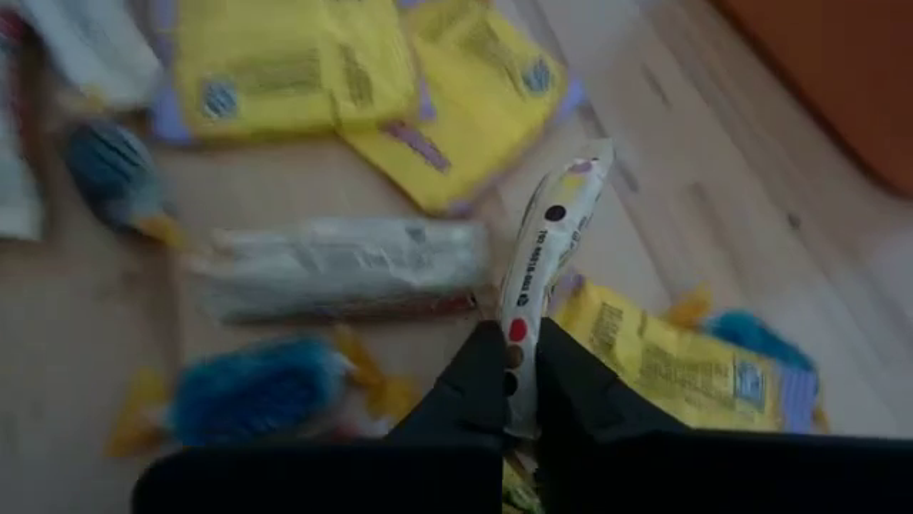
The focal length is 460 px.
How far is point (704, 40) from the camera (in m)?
0.22
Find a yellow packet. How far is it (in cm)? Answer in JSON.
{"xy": [290, 64], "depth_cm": 13.7}
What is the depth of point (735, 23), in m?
0.23
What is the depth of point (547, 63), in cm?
16.4
